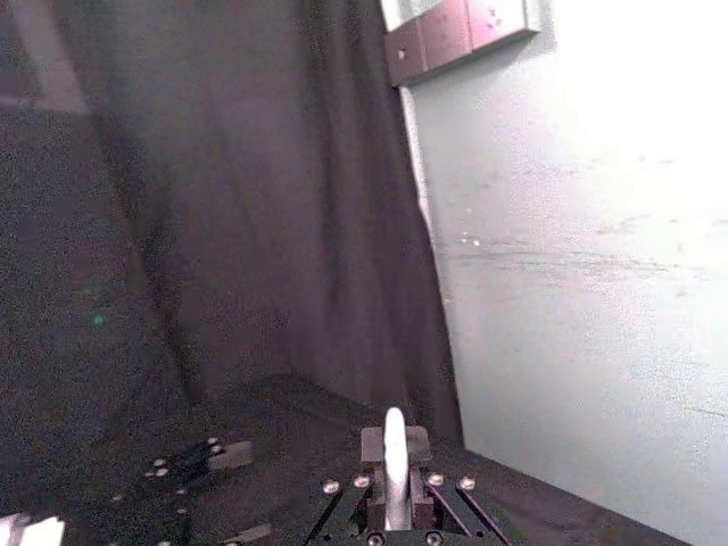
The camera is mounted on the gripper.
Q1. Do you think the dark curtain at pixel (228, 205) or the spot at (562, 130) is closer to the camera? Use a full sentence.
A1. In this photo, of the dark curtain at pixel (228, 205) and the spot at (562, 130), the one closer to the camera is the spot at (562, 130).

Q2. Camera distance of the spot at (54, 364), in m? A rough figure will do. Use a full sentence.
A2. The distance between the lens and the spot at (54, 364) is 0.64 m.

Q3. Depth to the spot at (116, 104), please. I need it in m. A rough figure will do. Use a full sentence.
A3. From the viewpoint of this photo, the spot at (116, 104) is 0.66 m away.

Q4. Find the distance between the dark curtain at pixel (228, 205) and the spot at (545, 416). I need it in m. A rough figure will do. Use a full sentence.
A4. The vector from the dark curtain at pixel (228, 205) to the spot at (545, 416) has a length of 0.66 m.

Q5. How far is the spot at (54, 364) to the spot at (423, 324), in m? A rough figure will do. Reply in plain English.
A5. Straight-line distance, the spot at (54, 364) to the spot at (423, 324): 0.60 m.

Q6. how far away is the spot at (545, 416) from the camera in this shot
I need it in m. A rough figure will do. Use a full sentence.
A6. As far as I can tell, the spot at (545, 416) is 0.78 m from the camera.

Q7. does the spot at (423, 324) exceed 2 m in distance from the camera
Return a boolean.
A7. false

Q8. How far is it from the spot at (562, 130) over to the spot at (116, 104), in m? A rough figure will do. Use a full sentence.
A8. Measured in 3D, the distance from the spot at (562, 130) to the spot at (116, 104) is 0.65 m.

